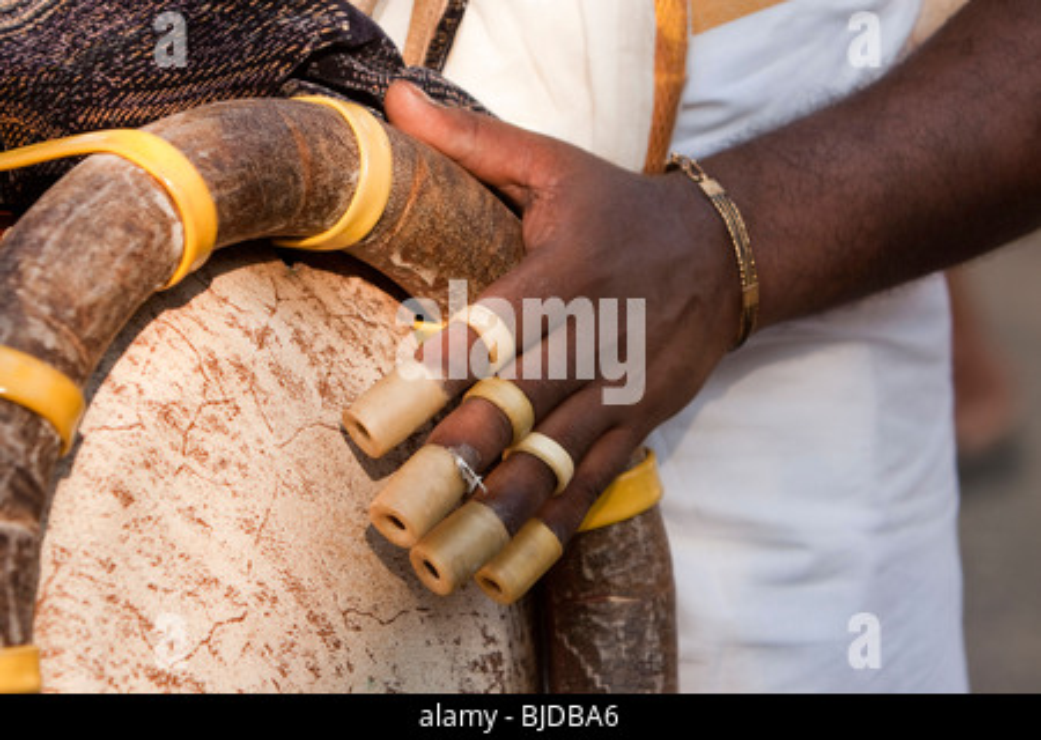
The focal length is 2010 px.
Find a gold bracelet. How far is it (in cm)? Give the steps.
Pixel: (736, 239)
Edge pixels: (690, 158), (755, 327)
Apparent size = √((755 - 690)² + (327 - 158)²) = 181 px
Physical size ≈ 7.7 cm
Depth = focal length × physical size / apparent size = 2010 × 7.7 / 181 = 85.5 cm
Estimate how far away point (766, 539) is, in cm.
99.9
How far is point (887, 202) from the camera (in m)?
0.90
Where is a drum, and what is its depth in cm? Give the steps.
Pixel: (248, 509)
Edge pixels: (170, 292), (322, 690)
Apparent size = √((322 - 170)² + (690 - 292)²) = 426 px
Physical size ≈ 14.8 cm
Depth = focal length × physical size / apparent size = 2010 × 14.8 / 426 = 69.8 cm
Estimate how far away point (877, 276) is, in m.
0.92
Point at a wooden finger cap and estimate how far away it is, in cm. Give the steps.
Pixel: (417, 496)
Edge pixels: (385, 535), (454, 456)
Apparent size = √((454 - 385)² + (535 - 456)²) = 105 px
Physical size ≈ 3.7 cm
Depth = focal length × physical size / apparent size = 2010 × 3.7 / 105 = 70.8 cm
